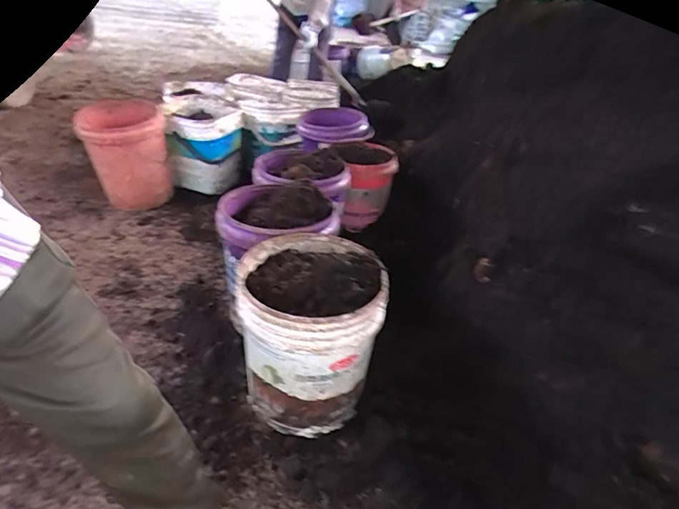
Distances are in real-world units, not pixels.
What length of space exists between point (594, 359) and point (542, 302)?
174 mm

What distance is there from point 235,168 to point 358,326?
123.6 cm

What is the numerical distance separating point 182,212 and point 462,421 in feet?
4.298

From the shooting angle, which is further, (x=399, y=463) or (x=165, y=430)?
(x=399, y=463)

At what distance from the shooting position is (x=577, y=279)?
102.2cm

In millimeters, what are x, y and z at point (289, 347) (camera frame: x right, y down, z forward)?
(-93, 171, 779)

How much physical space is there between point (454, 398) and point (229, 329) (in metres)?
0.628

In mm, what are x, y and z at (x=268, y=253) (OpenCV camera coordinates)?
(-159, -2, 942)

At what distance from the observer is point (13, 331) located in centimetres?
40.8

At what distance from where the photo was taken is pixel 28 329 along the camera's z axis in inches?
16.29

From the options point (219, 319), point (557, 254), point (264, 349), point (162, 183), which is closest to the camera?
point (264, 349)

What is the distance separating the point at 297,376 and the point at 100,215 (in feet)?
4.011

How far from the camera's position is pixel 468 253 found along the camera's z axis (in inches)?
46.84

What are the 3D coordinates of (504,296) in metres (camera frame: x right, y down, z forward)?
(0.417, 0.105, 1.064)

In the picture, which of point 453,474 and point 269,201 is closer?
point 453,474

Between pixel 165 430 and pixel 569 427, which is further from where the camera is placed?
pixel 569 427

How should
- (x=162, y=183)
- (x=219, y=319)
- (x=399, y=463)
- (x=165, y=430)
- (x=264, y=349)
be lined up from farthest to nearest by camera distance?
(x=162, y=183) → (x=219, y=319) → (x=399, y=463) → (x=264, y=349) → (x=165, y=430)

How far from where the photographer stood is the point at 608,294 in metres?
0.965

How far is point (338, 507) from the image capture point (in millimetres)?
834

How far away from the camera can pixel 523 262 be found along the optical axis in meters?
1.078

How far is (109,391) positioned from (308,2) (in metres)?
2.250

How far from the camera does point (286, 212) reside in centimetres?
106.5

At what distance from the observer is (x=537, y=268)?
1.070 metres
